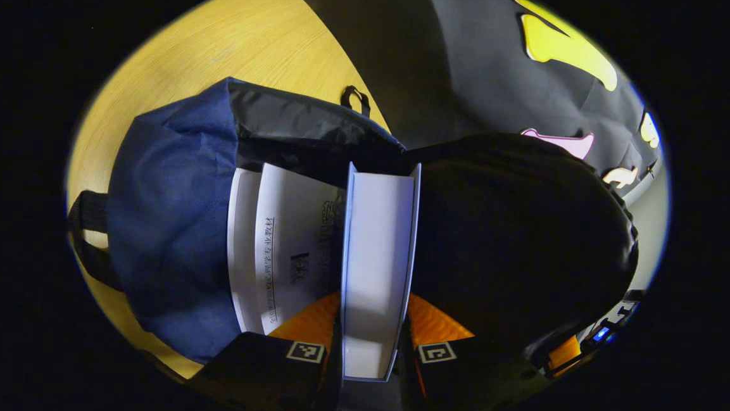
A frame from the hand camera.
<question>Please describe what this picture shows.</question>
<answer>A gripper with orange fingertips holds a thick book beside an open navy blue bag containing printed papers or booklets, with dark fabric and a light wooden surface also in view.</answer>
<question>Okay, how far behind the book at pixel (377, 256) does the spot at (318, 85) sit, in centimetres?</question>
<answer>Roughly 12.4 cm</answer>
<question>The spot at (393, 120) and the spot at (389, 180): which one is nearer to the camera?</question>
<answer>The spot at (389, 180)</answer>
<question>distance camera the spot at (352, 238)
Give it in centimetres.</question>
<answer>Roughly 10.6 cm</answer>
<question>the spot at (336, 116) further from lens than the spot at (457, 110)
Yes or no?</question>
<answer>No</answer>
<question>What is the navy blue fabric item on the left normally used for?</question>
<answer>It is normally used for carrying and storing belongings.</answer>
